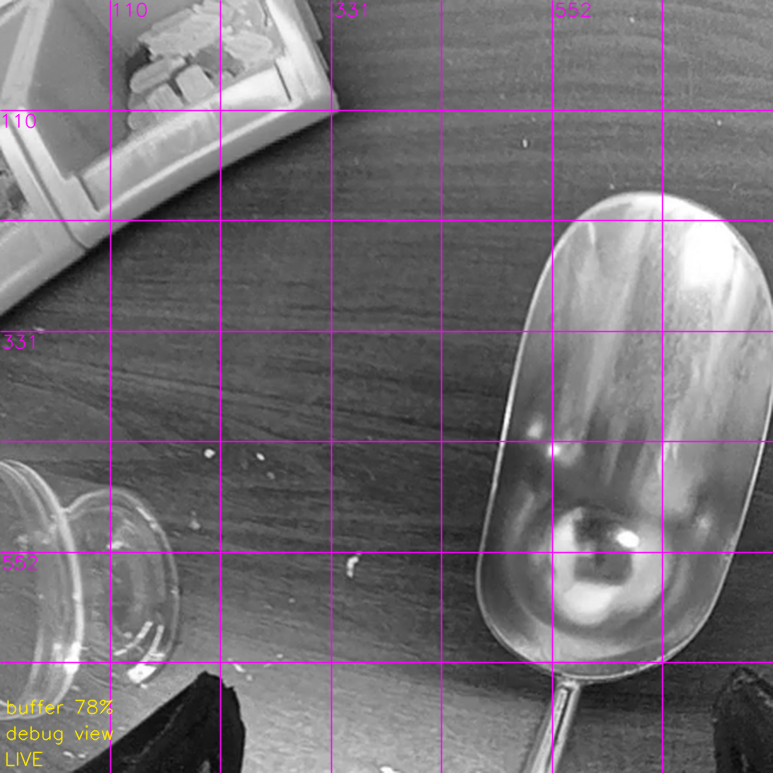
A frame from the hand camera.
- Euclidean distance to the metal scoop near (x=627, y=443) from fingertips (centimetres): 6.3
